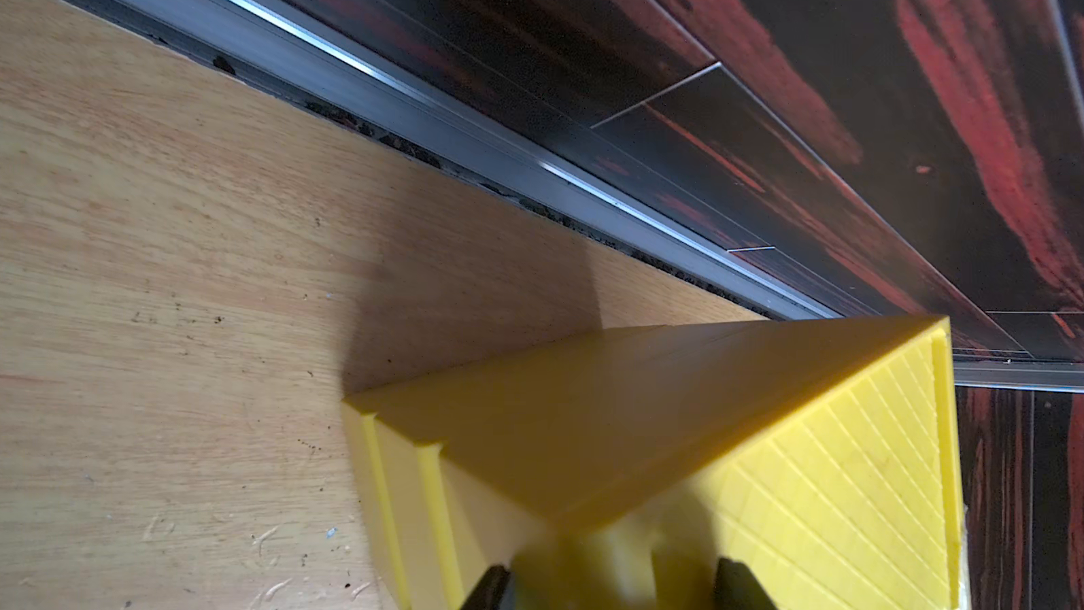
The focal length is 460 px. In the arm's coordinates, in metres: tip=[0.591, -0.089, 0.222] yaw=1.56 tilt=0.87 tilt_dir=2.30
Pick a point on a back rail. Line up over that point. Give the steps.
Back rail: pixel (432, 126)
Spot straight below the gripper: (607, 585)
Gap right in the picture ~ 0.039 m (measured in the arm's xy plane; from this camera angle, the point appears left of the landing spot)
Gap up in the picture ~ 0.186 m
Picture right, in the arm's axes = (cos(yaw), sin(yaw)) = (cos(1.56), sin(1.56)) = (0.011, 1.000)
Picture up, in the arm's axes = (-sin(yaw), cos(yaw)) = (-1.000, 0.011)
Move = gap right * picture right + gap up * picture up = 0.039 * (0.011, 1.000) + 0.186 * (-1.000, 0.011) = (-0.186, 0.041) m
Target = tip + move = (0.591, -0.089) + (-0.186, 0.041) = (0.405, -0.048) m
Length of the move = sqrt((-0.186)**2 + 0.041**2) = 0.190 m
Already lined up (within 0.02 m)? 0.190 >= 0.02, so no
